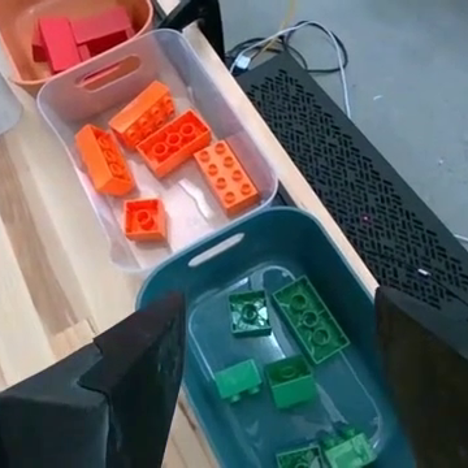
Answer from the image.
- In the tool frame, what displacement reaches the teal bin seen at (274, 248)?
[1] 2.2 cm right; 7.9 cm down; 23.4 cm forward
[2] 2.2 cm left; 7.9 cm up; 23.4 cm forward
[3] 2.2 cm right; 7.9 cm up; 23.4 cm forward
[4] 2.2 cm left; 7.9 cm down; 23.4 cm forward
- 1
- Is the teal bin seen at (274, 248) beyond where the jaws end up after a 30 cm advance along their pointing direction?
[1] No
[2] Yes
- 1
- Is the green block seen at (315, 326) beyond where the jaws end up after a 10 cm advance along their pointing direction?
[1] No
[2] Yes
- 2
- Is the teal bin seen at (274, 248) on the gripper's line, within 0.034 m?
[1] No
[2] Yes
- 1
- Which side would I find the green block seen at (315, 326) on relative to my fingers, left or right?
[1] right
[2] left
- 1
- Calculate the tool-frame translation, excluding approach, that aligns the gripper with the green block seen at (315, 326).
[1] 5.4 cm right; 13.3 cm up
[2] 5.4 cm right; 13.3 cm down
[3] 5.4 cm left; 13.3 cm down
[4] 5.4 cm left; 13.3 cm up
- 2
